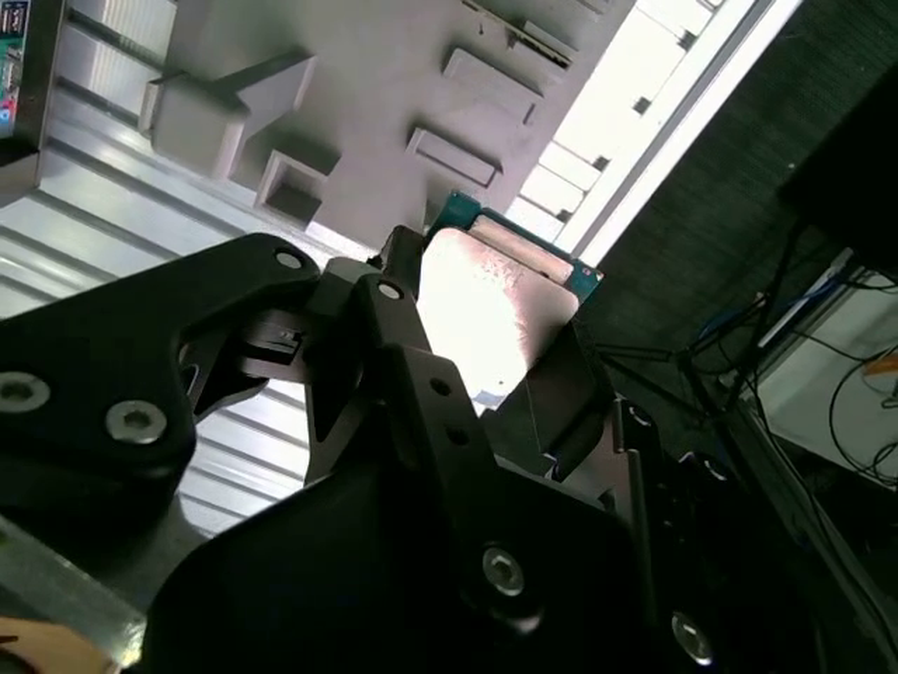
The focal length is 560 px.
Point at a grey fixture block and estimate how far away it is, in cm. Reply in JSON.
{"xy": [466, 69], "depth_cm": 30.2}
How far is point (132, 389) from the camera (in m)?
0.068
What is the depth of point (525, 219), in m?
0.366
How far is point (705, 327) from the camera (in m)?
1.375
